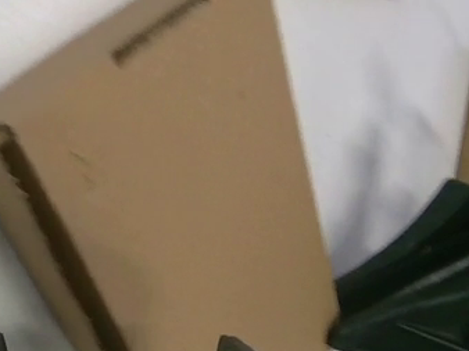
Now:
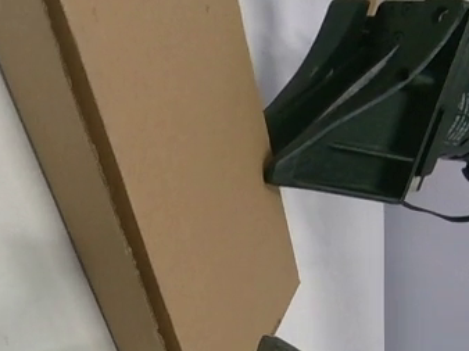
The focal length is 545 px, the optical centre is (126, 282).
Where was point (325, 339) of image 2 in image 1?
out of view
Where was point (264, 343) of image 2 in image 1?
on the gripper
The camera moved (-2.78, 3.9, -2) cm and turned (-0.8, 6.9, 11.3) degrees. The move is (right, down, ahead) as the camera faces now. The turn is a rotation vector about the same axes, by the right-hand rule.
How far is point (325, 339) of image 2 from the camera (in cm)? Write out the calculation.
Same point in image 1: out of view, so can't triangulate
Estimated depth ~ 46.8 cm
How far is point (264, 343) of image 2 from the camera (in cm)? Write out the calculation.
Same point in image 1: it moves with the camera, so can't triangulate
Estimated depth ~ 14.2 cm
